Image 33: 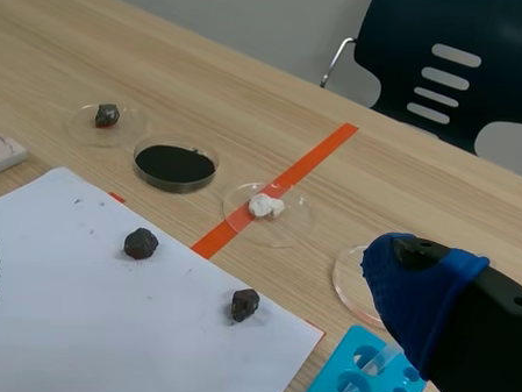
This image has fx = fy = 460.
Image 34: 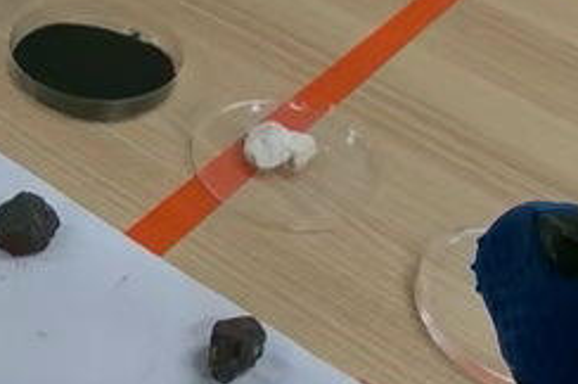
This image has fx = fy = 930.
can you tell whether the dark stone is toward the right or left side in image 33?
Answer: left
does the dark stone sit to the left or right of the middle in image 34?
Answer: left
